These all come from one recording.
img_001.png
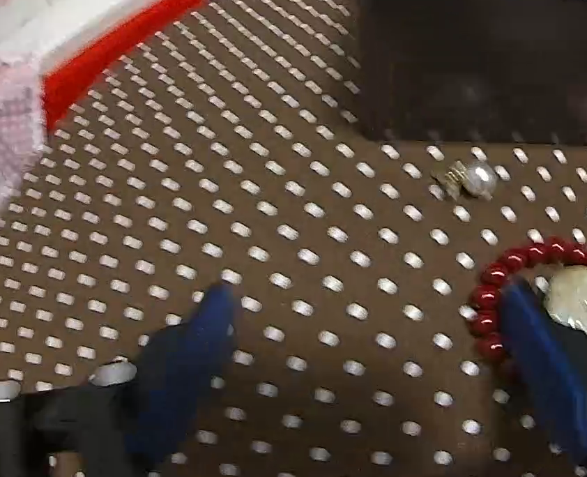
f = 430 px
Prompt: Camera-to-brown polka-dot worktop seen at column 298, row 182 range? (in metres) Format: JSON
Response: {"value_m": 0.150}

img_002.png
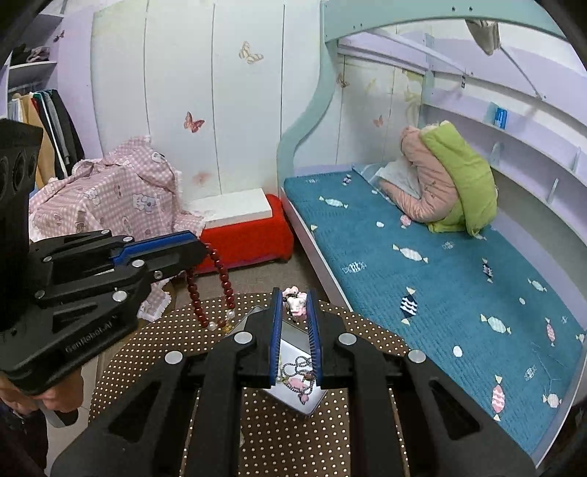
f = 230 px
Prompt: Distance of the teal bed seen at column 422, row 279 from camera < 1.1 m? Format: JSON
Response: {"value": true}

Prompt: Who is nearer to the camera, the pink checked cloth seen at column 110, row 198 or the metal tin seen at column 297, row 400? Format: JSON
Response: {"value": "metal tin"}

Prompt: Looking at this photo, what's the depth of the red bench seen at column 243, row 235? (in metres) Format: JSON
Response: {"value_m": 1.220}

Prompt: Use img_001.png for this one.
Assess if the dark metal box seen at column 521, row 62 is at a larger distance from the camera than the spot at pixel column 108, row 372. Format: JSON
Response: {"value": true}

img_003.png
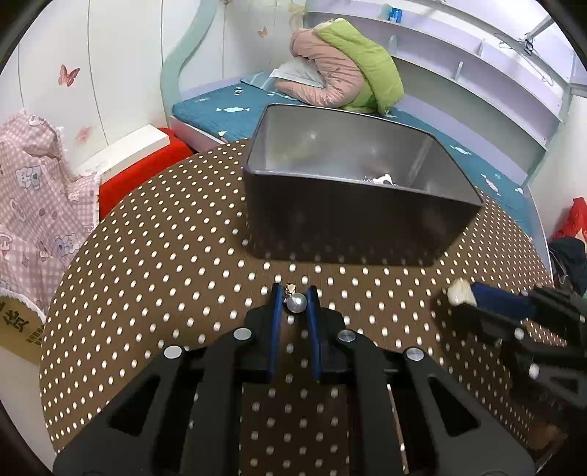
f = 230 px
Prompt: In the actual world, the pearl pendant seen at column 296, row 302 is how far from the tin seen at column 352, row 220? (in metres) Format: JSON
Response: {"value_m": 0.054}

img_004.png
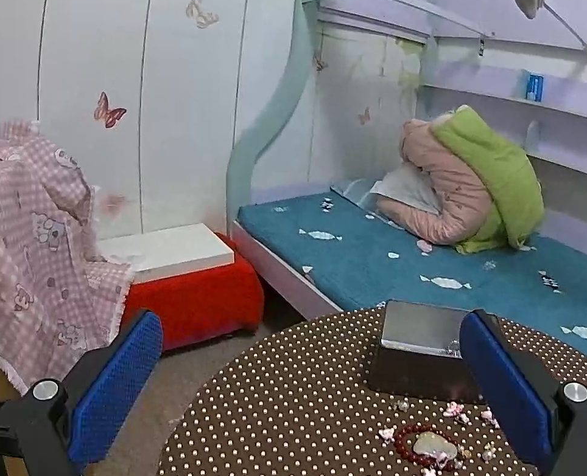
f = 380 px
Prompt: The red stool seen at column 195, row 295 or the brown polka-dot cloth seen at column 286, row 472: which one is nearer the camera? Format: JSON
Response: {"value": "brown polka-dot cloth"}

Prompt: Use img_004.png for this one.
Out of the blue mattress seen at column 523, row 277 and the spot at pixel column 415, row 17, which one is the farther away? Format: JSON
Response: {"value": "spot at pixel column 415, row 17"}

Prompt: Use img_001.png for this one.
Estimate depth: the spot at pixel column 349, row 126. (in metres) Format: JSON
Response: {"value_m": 0.158}

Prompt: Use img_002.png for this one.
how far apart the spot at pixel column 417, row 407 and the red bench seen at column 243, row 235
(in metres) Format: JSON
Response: {"value_m": 1.217}

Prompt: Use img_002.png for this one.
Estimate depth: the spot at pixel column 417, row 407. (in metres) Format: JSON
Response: {"value_m": 0.046}

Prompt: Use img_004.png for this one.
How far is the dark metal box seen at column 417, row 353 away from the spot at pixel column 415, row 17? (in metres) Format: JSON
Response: {"value_m": 1.940}

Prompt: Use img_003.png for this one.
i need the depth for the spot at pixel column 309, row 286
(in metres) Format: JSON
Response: {"value_m": 0.136}

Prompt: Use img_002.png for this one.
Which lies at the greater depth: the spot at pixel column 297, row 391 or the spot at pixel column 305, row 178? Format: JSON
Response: {"value": "spot at pixel column 305, row 178"}

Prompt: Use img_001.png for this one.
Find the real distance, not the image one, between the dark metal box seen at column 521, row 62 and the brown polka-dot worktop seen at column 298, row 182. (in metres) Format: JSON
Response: {"value_m": 0.085}

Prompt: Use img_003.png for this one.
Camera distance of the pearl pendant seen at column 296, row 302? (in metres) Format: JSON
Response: {"value_m": 0.122}

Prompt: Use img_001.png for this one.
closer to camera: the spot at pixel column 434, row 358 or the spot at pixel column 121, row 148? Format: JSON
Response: {"value": "spot at pixel column 434, row 358"}

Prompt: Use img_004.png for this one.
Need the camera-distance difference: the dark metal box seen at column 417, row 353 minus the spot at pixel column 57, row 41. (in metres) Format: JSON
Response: {"value_m": -0.617}

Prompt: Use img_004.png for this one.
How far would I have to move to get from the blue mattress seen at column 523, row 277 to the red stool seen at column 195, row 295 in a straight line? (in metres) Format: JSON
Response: {"value_m": 1.182}

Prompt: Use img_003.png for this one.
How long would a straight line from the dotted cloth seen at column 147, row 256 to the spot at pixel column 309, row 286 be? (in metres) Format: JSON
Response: {"value_m": 0.115}

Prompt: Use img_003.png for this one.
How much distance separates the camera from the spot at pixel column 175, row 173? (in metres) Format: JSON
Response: {"value_m": 0.193}

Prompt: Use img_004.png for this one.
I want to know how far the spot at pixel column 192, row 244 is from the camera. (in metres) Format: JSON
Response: {"value_m": 1.384}

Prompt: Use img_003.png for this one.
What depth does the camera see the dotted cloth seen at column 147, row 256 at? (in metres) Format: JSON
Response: {"value_m": 0.136}

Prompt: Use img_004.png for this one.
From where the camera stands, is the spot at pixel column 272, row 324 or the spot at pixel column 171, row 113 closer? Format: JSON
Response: {"value": "spot at pixel column 171, row 113"}

